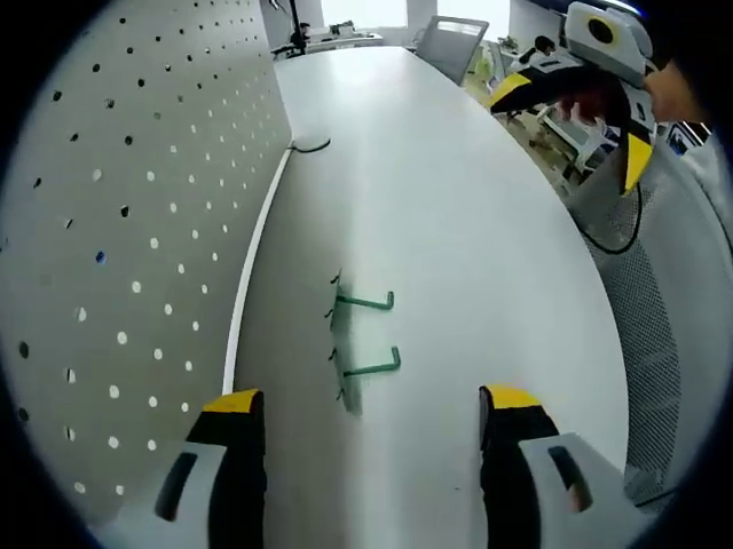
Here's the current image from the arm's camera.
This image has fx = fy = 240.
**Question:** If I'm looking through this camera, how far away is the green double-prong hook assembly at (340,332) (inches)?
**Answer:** The depth is 6.6 in.

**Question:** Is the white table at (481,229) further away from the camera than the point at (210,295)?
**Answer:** yes

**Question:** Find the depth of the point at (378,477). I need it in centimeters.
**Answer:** The point at (378,477) sits about 11.6 cm away.

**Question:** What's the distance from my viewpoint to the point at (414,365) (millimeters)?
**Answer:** Approximately 152 mm.

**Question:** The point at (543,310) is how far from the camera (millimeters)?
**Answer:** Estimated at 162 mm.

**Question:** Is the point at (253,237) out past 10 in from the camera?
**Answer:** no

